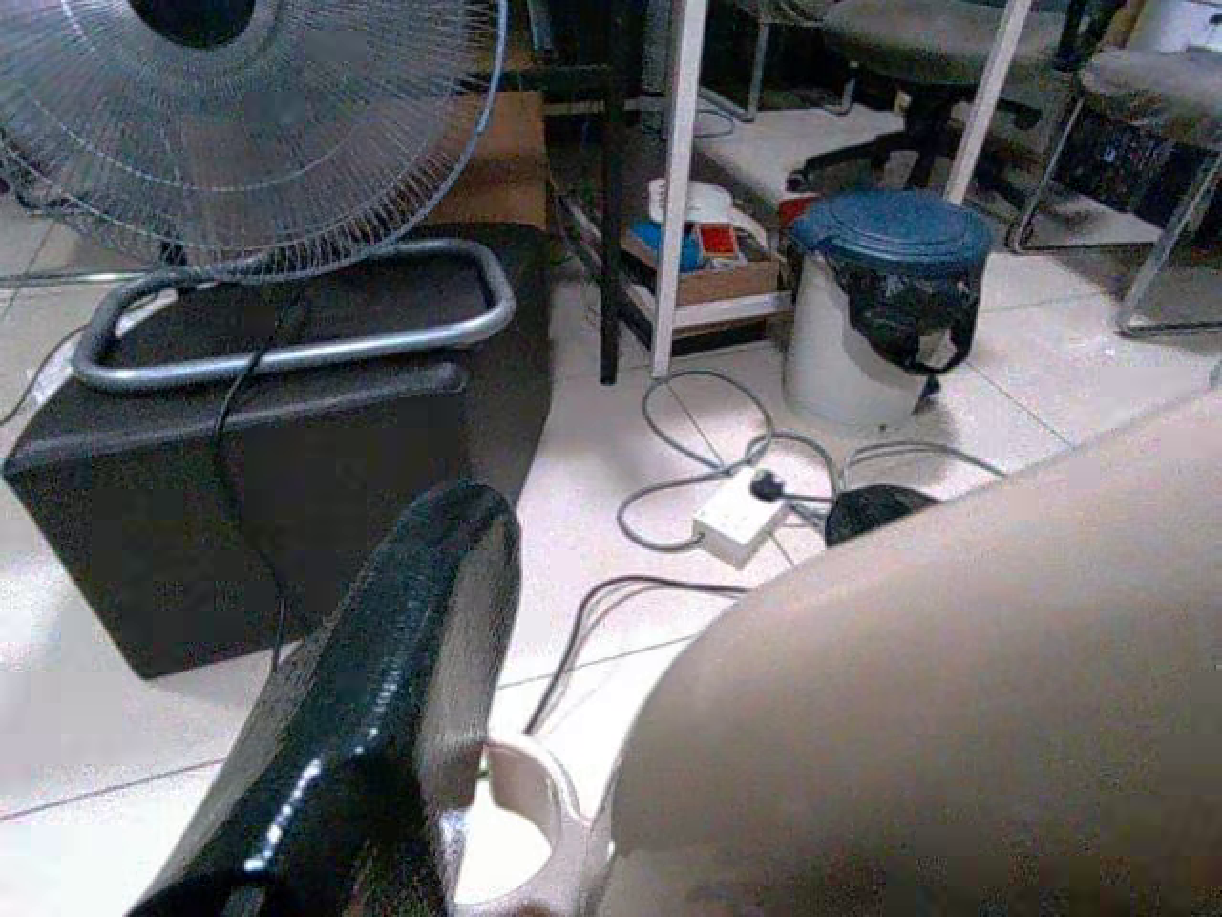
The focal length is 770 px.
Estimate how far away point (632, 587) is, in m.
0.914
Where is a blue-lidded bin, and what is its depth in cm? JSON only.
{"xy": [892, 272], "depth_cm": 98.5}
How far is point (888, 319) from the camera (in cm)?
100.1
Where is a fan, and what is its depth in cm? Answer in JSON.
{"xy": [239, 142], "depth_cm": 61.6}
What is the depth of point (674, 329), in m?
1.230
